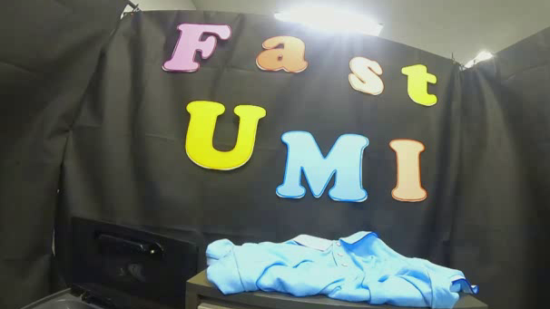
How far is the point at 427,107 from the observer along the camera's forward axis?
126.7 cm

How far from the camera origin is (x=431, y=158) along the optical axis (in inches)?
46.04

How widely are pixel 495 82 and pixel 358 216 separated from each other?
0.97 metres

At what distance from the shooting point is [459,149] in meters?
1.17

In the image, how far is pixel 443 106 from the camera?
4.161 ft

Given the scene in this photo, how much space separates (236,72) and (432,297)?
1.22 meters

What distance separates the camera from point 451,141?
1.18 metres

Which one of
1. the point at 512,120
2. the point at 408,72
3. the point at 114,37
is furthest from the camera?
the point at 408,72

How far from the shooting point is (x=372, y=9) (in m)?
2.48

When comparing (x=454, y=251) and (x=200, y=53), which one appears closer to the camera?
(x=454, y=251)

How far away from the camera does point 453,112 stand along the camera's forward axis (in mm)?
1240

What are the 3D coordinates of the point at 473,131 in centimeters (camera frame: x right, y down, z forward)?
(87.8, -15.5, 112.7)

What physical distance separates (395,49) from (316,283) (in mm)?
1480

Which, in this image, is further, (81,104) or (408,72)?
(408,72)

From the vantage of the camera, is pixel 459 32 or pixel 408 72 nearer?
pixel 408 72

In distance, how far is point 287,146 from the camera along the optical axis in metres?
1.19

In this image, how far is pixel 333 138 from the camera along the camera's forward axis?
1.20m

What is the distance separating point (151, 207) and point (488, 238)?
132.1 cm

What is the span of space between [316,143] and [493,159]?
0.74 m

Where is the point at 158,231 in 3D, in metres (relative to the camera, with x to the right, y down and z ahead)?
(-0.461, 0.322, 1.057)

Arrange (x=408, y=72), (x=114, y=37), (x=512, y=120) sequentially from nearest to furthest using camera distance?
(x=512, y=120) < (x=114, y=37) < (x=408, y=72)

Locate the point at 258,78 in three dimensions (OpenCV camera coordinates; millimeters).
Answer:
(-80, -387, 1273)

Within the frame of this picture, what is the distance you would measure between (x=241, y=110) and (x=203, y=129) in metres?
0.18
